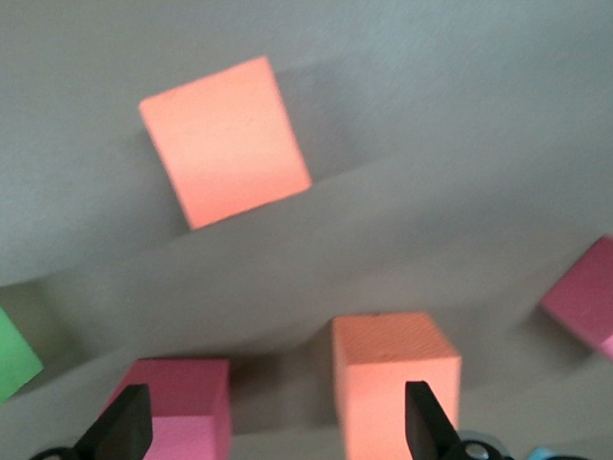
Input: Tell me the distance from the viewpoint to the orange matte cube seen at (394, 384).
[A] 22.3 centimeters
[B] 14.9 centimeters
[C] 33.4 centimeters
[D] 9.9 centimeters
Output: A
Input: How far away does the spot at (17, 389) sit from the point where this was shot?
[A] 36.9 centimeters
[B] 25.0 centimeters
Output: B
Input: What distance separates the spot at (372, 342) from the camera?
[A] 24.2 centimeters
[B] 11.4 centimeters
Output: A
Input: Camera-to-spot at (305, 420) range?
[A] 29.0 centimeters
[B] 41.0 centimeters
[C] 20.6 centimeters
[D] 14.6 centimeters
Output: A
